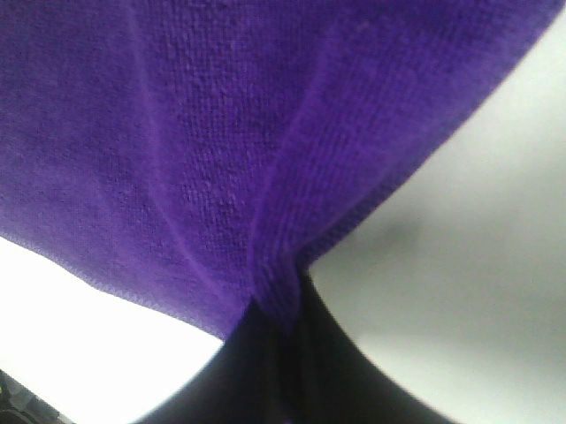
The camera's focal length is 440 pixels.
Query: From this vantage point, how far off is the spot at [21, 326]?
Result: 0.215 m
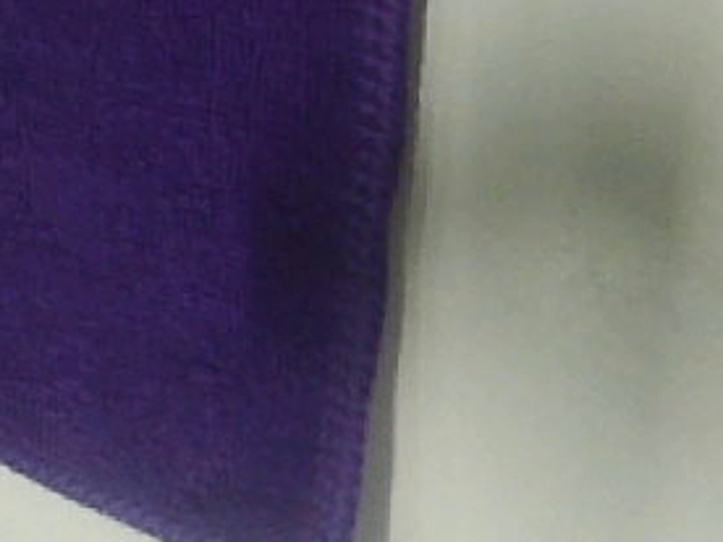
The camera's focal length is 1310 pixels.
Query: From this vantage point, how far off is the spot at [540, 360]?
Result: 0.140 m
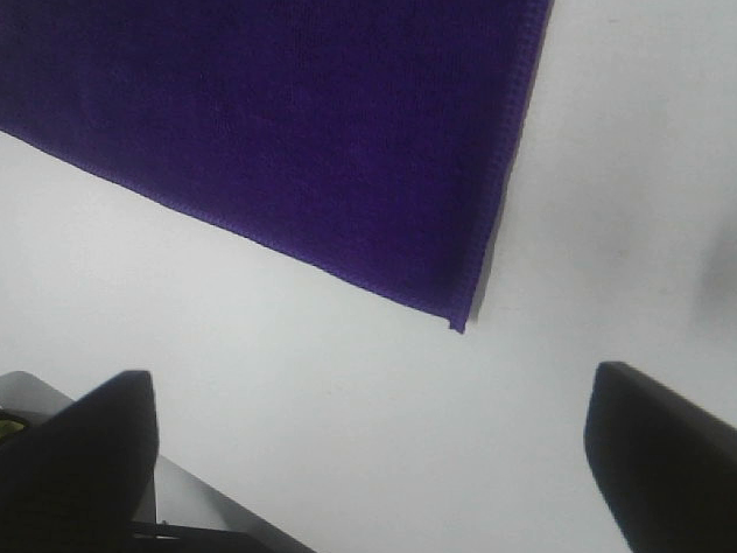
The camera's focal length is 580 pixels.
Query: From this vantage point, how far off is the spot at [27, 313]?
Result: 0.334 m
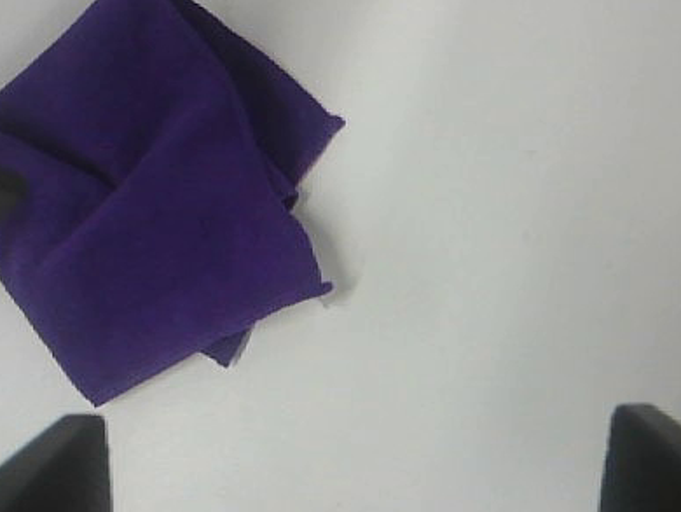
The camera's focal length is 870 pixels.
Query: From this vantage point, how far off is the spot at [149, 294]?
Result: 0.404 m
